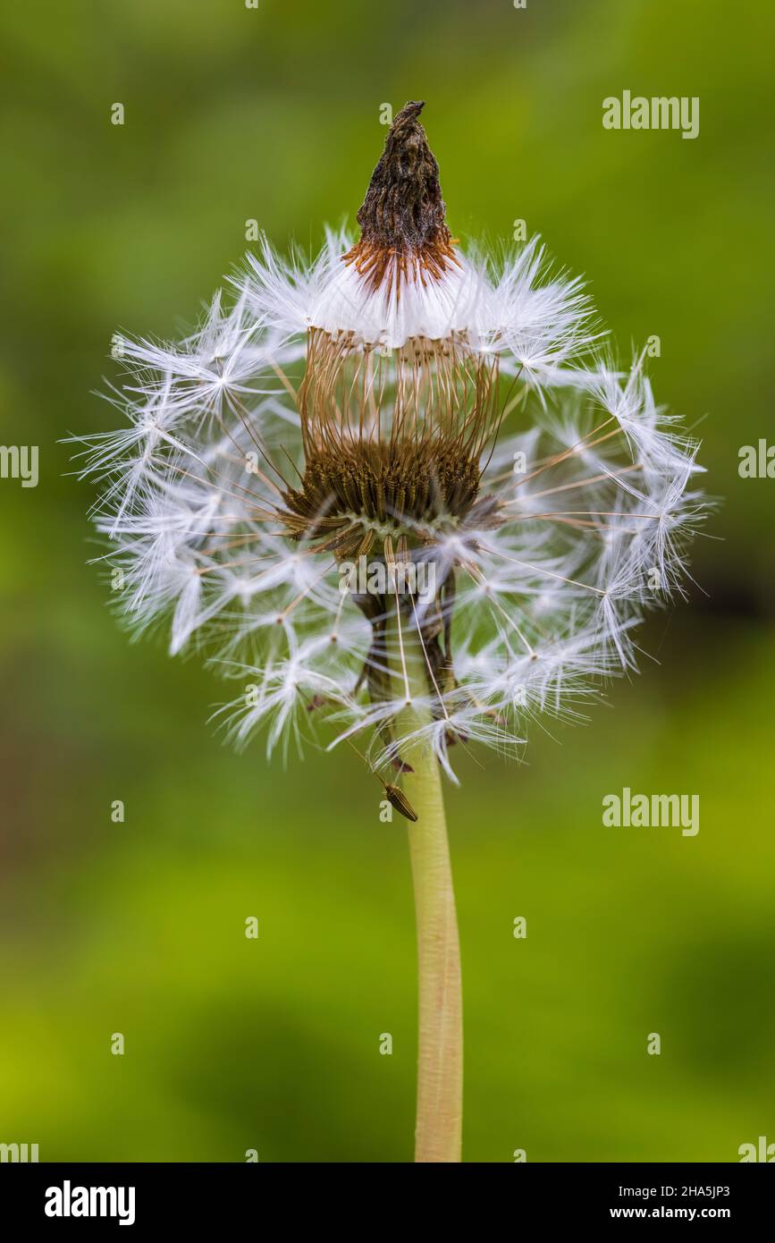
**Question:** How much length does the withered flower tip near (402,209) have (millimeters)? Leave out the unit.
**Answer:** 14

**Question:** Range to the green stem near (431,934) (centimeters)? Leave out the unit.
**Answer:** 13.4

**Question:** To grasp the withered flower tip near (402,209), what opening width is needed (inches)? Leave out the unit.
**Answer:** 0.2

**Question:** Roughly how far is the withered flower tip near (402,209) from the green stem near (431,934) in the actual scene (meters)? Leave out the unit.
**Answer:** 0.053

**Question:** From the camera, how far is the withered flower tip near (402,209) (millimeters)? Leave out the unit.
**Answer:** 133

